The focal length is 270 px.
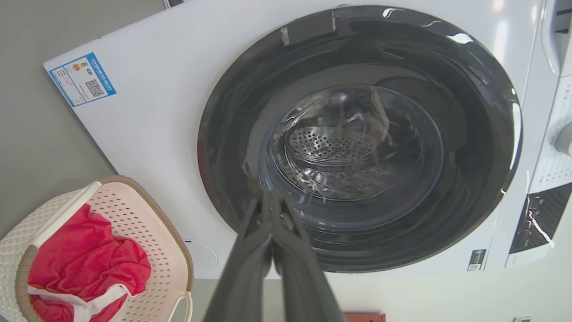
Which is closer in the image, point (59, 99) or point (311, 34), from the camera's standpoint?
point (311, 34)

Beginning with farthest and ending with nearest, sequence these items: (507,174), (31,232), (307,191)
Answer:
(307,191) > (507,174) > (31,232)

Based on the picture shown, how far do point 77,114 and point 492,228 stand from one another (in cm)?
80.8

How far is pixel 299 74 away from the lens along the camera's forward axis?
39.4 centimetres

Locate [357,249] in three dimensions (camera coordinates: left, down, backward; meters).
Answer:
(-0.160, 0.199, -0.596)

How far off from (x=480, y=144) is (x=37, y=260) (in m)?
0.698

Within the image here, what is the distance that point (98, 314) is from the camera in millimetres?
396

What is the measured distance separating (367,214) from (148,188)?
18.83 inches

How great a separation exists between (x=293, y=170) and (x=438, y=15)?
1.088 ft

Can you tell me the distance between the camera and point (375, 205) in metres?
0.574

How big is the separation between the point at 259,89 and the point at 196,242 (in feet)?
1.362

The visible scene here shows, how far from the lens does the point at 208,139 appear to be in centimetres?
45.0

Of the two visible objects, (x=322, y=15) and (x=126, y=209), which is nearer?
(x=322, y=15)

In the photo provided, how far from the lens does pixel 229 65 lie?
0.412 meters

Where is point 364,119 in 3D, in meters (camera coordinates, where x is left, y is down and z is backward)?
(-0.133, -0.071, -0.470)

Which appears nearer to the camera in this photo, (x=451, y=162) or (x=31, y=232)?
(x=31, y=232)

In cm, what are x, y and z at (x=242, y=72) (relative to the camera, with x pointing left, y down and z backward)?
(6.3, -12.5, -38.7)

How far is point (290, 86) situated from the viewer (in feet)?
1.355

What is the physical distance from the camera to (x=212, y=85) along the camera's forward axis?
43.2cm

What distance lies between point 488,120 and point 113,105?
60.8 cm

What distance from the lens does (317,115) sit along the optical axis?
18.45 inches

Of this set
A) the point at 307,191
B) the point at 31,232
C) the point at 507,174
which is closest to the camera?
the point at 31,232

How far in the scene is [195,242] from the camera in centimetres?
63.1
